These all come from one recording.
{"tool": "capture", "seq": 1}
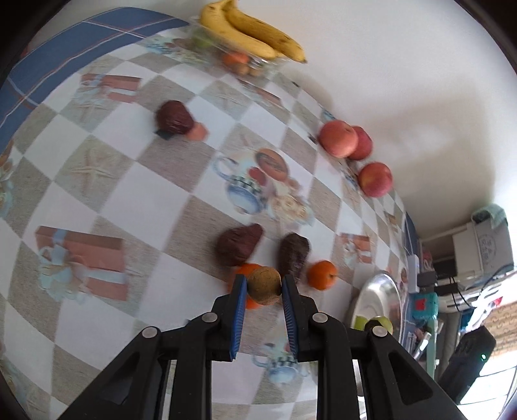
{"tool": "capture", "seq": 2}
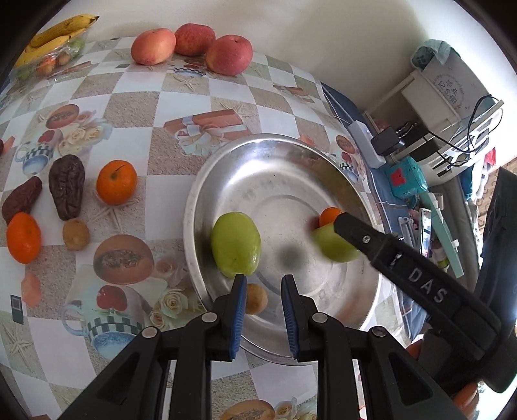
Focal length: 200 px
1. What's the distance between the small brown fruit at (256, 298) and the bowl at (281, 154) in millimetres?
About 157 millimeters.
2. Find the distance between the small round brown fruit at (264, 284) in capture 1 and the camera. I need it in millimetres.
About 120 millimeters.
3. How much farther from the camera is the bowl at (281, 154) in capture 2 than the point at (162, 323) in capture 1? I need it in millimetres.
83 millimeters.
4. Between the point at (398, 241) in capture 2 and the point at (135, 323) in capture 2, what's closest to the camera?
The point at (398, 241) in capture 2.
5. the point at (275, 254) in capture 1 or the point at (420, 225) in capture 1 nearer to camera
The point at (275, 254) in capture 1.
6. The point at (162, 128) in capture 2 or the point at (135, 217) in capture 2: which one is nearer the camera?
The point at (135, 217) in capture 2.
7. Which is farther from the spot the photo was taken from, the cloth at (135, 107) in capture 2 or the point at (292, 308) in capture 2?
The cloth at (135, 107) in capture 2.
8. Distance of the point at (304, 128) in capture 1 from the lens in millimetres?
About 319 millimeters.
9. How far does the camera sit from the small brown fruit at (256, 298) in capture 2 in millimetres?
About 141 millimeters.
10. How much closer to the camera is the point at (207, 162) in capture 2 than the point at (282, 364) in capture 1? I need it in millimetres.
29 millimeters.
